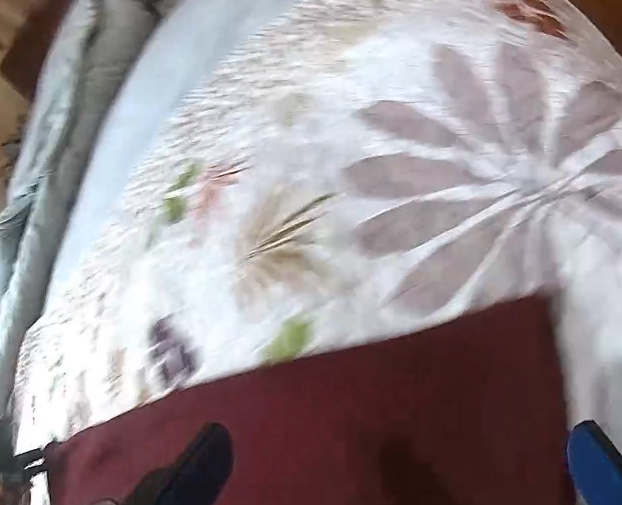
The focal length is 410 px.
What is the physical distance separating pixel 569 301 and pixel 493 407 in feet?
0.165

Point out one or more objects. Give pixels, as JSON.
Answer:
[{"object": "rumpled grey-blue duvet", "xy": [65, 96]}]

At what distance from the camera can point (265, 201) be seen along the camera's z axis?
0.275 m

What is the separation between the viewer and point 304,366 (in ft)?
0.669

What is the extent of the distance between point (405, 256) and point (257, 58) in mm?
318

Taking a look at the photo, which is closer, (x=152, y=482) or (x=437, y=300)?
(x=152, y=482)

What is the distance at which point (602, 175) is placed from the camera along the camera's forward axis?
0.449 feet

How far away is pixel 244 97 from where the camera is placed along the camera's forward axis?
14.75 inches

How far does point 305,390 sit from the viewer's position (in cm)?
19.8

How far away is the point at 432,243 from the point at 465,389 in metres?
0.069

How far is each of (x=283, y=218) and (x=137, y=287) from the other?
236 mm

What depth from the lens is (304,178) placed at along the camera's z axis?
0.838 ft

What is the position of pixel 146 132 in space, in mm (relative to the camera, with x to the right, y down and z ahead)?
(-300, -219, 670)

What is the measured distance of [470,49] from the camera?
0.681ft

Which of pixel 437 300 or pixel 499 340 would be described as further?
pixel 437 300

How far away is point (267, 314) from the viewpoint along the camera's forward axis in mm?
238

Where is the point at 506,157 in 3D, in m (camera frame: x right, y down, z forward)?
(0.087, -0.047, 0.170)

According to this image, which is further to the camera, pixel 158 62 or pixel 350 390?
pixel 158 62
